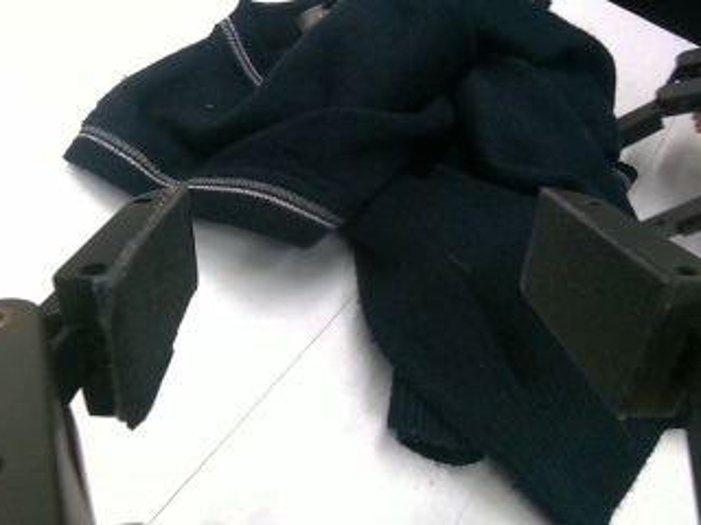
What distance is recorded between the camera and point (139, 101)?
25.1cm

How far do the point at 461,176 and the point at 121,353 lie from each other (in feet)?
0.69

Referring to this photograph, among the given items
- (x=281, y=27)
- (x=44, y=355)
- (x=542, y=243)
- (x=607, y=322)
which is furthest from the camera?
(x=281, y=27)

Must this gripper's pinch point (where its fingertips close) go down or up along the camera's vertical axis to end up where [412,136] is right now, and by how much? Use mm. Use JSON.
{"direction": "up", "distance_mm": 57}

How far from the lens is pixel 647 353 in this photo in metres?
0.08

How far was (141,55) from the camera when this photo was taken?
290 millimetres

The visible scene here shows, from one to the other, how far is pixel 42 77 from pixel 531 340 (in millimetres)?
299

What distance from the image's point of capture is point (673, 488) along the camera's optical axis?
0.721 ft

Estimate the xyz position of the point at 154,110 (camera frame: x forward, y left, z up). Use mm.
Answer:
(252, 106, 82)

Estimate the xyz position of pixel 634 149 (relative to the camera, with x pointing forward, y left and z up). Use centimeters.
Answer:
(34.1, -19.9, 7.9)

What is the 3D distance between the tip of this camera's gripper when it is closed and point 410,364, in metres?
0.12

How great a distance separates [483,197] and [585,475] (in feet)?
0.44

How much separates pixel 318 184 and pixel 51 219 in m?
0.13

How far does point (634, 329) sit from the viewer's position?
8.5 cm

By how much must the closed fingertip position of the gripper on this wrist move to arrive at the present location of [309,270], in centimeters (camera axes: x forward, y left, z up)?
(13.1, 2.1, -0.8)

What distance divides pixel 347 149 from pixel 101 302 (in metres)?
0.16

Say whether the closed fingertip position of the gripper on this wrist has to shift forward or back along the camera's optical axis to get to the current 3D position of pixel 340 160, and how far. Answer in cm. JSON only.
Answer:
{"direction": "forward", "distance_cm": 11.3}

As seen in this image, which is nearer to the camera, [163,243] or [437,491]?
[163,243]

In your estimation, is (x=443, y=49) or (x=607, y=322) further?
(x=443, y=49)

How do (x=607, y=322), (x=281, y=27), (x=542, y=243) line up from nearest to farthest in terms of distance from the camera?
(x=607, y=322) → (x=542, y=243) → (x=281, y=27)

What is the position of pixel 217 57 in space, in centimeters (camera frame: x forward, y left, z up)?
(28.4, 8.1, 12.4)

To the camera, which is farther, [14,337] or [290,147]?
[290,147]

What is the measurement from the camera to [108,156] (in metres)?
0.23

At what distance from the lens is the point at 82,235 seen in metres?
0.22

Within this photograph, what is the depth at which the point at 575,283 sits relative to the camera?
0.10 meters

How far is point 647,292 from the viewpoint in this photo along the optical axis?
81mm

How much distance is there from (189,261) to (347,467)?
12.3 centimetres
